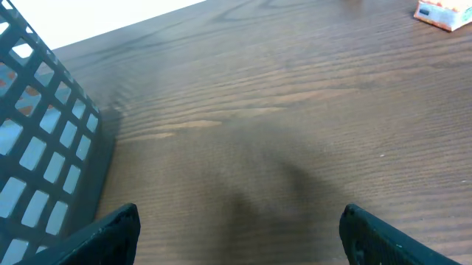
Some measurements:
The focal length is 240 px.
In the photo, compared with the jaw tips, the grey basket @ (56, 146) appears higher.
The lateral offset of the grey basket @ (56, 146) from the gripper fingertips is 15.7 cm left.
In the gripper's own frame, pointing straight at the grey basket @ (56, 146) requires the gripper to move down.
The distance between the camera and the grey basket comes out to 20.7 cm.
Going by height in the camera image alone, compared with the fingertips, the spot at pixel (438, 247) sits lower.
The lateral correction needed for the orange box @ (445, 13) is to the right.
